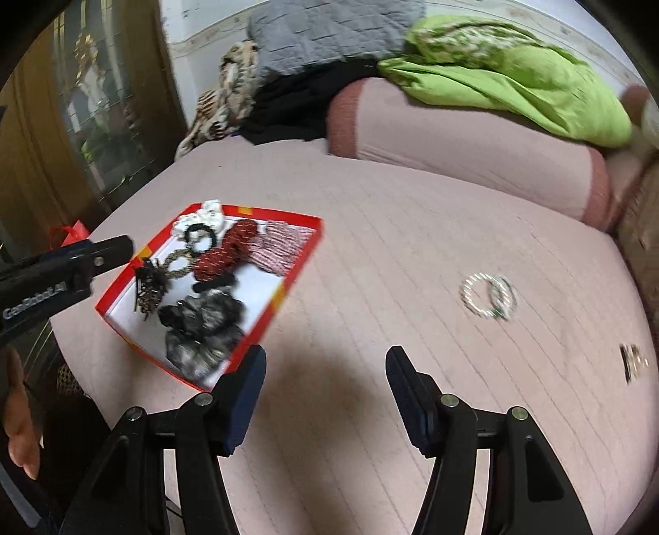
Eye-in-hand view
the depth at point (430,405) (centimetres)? 7 centimetres.
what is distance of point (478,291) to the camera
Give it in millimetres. 275 millimetres.
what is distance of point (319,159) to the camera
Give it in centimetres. 56 centimetres.
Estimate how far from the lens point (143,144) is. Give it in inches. 32 inches.
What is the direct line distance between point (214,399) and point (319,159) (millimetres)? 600 millimetres.
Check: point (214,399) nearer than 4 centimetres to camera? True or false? False.
